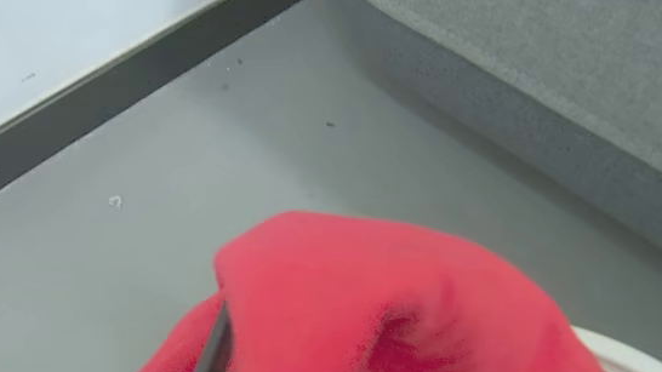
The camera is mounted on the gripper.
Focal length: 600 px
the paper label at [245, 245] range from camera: not in frame
the dark baseboard at [17, 142] range from camera: 16.1 in
